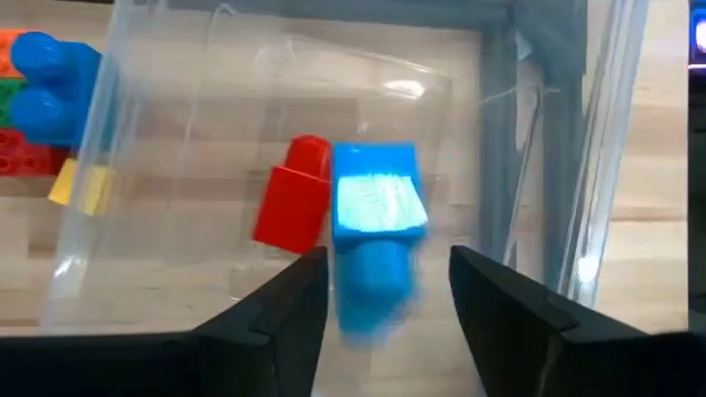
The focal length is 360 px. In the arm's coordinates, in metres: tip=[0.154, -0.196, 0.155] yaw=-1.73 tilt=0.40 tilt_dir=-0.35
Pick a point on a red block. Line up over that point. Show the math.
Red block: pixel (28, 159)
Going straight down, the gripper lands at: (356, 229)
Gap right in the image ≈ -0.219 m
Gap up in the image ≈ 0.048 m
Image right, in the arm's axes = (cos(yaw), sin(yaw)) = (cos(-1.73), sin(-1.73)) = (-0.159, -0.987)
Image up, in the arm's axes = (-sin(yaw), cos(yaw)) = (0.987, -0.159)
Move = gap right * image right + gap up * image up = -0.219 * (-0.159, -0.987) + 0.048 * (0.987, -0.159) = (0.082, 0.209) m
Goal = tip + move = (0.154, -0.196) + (0.082, 0.209) = (0.236, 0.013) m
Length of the move = sqrt(0.082^2 + 0.209^2) = 0.225 m
Already lined up (within 0.02 m)? 0.225 >= 0.02, so no
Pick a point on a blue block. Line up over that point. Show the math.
Blue block: pixel (57, 64)
Going straight down, the gripper lands at: (356, 229)
Gap right in the image ≈ -0.178 m
Gap up in the image ≈ 0.099 m
Image right, in the arm's axes = (cos(yaw), sin(yaw)) = (cos(-1.73), sin(-1.73)) = (-0.159, -0.987)
Image up, in the arm's axes = (-sin(yaw), cos(yaw)) = (0.987, -0.159)
Move = gap right * image right + gap up * image up = -0.178 * (-0.159, -0.987) + 0.099 * (0.987, -0.159) = (0.126, 0.160) m
Goal = tip + move = (0.154, -0.196) + (0.126, 0.160) = (0.280, -0.036) m
Length of the move = sqrt(0.126^2 + 0.160^2) = 0.204 m
Already lined up (within 0.02 m)? 0.204 >= 0.02, so no
